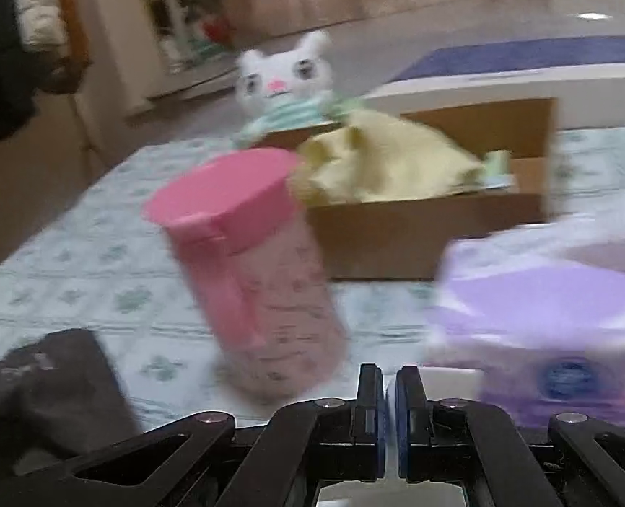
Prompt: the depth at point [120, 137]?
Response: 190.5 centimetres

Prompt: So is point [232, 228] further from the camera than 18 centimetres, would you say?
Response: yes

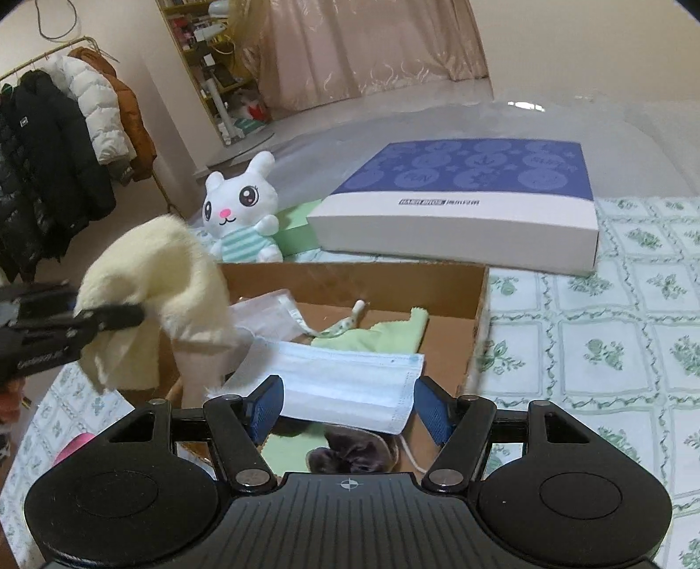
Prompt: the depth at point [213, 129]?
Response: 162.8 centimetres

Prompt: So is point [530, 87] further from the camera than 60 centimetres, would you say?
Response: yes

